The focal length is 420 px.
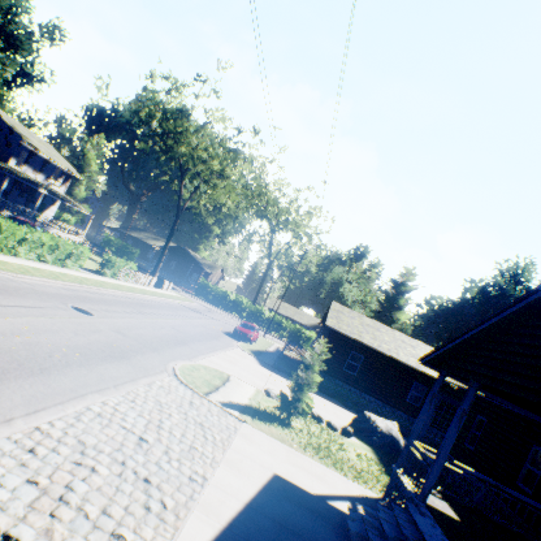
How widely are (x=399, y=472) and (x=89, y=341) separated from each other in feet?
36.3

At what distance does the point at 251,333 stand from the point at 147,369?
22.1 meters

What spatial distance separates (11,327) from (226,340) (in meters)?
21.4

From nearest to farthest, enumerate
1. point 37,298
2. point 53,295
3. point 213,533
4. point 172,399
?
point 213,533, point 172,399, point 37,298, point 53,295

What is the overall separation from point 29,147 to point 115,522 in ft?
154

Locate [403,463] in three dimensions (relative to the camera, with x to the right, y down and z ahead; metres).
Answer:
(4.13, 6.09, 13.19)

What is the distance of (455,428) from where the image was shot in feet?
36.1

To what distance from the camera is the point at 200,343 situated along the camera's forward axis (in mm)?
24819

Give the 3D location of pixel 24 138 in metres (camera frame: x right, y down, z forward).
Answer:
(-25.41, -13.46, 41.47)

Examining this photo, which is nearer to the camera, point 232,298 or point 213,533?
point 213,533

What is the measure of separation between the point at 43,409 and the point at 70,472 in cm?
218

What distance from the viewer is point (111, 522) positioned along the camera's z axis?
5889mm

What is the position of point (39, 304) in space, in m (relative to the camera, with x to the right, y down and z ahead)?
(-9.12, 1.39, 15.72)

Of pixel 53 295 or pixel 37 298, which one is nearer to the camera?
pixel 37 298

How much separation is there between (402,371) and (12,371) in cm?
2795

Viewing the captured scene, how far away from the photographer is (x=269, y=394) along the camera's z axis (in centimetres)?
1950

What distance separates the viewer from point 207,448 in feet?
33.7

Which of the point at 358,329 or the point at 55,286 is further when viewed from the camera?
the point at 358,329

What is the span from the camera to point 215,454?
33.3ft

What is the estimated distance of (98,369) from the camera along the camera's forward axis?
11.9m

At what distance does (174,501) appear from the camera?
23.9ft

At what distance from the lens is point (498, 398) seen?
13877mm

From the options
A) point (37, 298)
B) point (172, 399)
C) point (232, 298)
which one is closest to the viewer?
point (172, 399)
